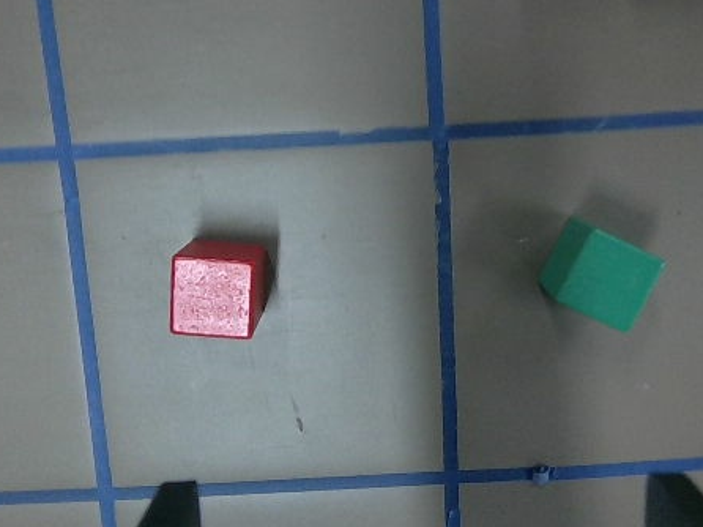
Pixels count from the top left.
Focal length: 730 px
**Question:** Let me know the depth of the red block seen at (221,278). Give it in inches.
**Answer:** 17.3 inches, roughly.

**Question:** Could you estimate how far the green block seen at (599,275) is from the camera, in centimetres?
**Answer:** It's roughly 43.7 centimetres from the lens.

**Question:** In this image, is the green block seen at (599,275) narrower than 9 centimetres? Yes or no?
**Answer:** yes

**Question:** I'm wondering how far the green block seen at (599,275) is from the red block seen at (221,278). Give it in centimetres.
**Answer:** Approximately 22.7 centimetres.

